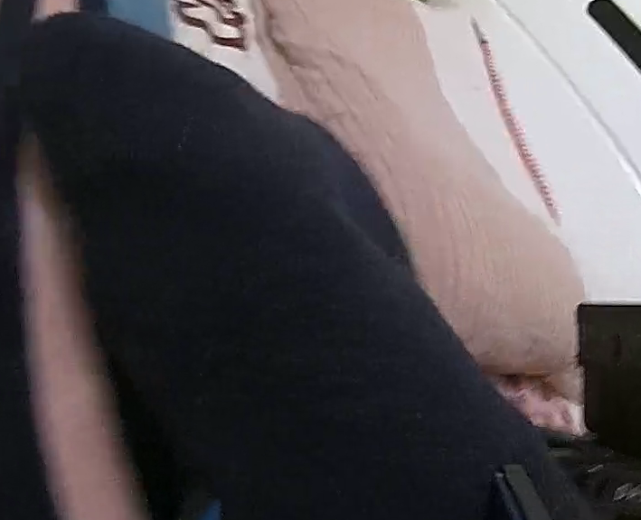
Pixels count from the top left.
1. Would you say point <303, 429> lies more than 0.2 metres from where the camera is? Answer yes or no.
no
2. In this photo, does point <123, 15> lie less than 0.3 metres from the point the shot was taken from? Answer yes or no.
no
3. I want to know how far point <614, 366> is from the camera. (in metres) Answer in a sentence.
The camera sees point <614, 366> at a depth of 0.255 metres.
4. How much distance lies between point <123, 15> and point <296, 8>, point to point? (in metres) Answer in a sentence.
The Euclidean distance from point <123, 15> to point <296, 8> measures 0.249 metres.
5. What's the distance from my viewpoint to point <9, 375>? (in metres) Answer in a sentence.
The depth of point <9, 375> is 0.146 metres.
6. Please tell me the depth of point <296, 8> as seen from the camera. (in metres) Answer in a sentence.
Point <296, 8> has a depth from the camera of 0.585 metres.
7. How far does the camera sit from point <620, 38>? (in metres) Answer in a sentence.
From where the picture was taken, point <620, 38> is about 0.742 metres away.
8. Point <303, 429> to point <9, 375>, how far? (in metres) Answer in a sentence.
Measured point to point, point <303, 429> and point <9, 375> are 0.094 metres apart.
